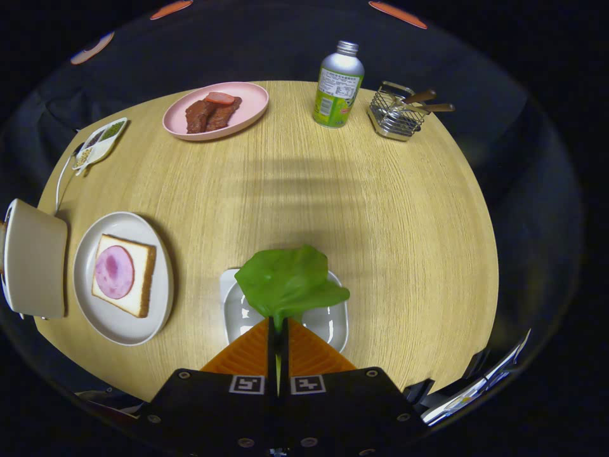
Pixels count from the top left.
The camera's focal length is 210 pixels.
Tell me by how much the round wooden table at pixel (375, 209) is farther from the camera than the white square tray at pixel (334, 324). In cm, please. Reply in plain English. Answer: Looks like 6.1 centimeters.
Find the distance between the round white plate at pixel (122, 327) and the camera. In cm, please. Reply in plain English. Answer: Roughly 17.0 centimeters from the viewpoint.
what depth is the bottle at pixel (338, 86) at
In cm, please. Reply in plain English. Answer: It's roughly 22.3 centimeters from the lens.
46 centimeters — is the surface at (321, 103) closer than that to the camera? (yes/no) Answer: yes
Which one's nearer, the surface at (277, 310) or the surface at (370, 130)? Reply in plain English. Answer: Looks like the surface at (277, 310).
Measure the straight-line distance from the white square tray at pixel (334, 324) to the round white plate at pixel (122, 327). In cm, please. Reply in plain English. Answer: 29.0 centimeters or so.
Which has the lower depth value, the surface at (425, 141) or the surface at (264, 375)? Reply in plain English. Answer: I'd say the surface at (264, 375).
